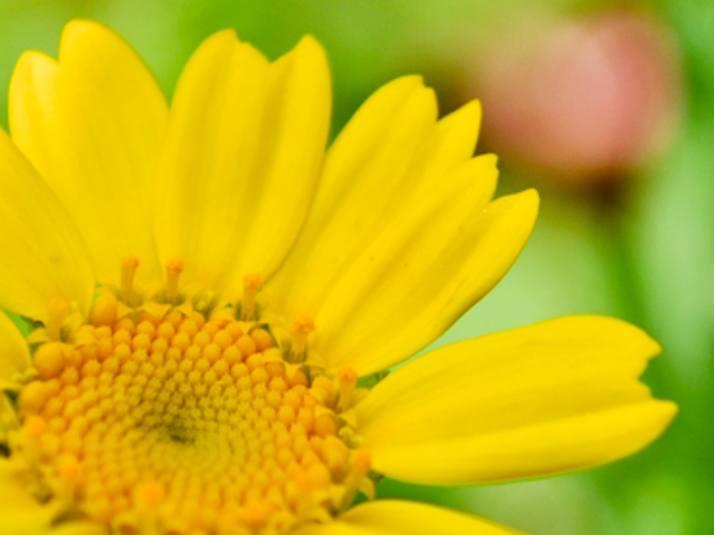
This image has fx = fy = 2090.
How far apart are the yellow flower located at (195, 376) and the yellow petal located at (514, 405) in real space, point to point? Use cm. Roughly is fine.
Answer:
Looks like 2 centimetres.
